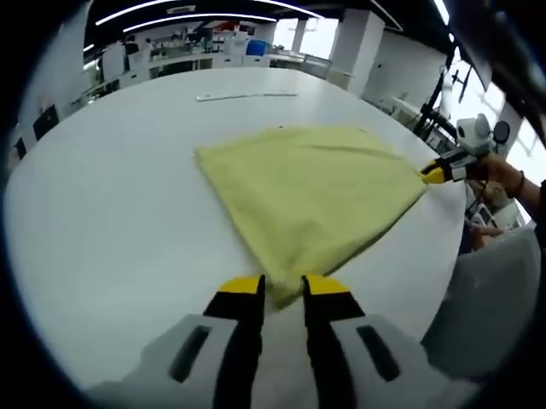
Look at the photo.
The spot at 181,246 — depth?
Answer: 13.8 cm
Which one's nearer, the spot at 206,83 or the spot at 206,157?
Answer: the spot at 206,157
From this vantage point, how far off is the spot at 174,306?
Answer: 10.3 cm
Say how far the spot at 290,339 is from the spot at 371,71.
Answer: 578.8 cm
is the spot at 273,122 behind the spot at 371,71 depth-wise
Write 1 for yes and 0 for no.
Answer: 0
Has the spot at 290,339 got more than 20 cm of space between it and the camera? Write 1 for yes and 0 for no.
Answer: 0
